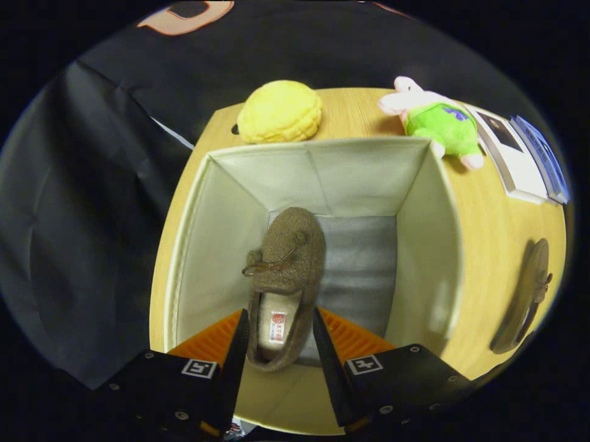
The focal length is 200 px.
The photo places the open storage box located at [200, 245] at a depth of 15.7 centimetres.
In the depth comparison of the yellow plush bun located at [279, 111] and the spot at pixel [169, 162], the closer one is the yellow plush bun located at [279, 111].
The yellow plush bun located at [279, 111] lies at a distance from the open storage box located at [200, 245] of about 25.4 centimetres.
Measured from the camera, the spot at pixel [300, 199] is 24.3 centimetres away.
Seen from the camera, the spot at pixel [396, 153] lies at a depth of 13.7 centimetres.
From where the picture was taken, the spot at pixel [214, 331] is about 10.0 centimetres away.
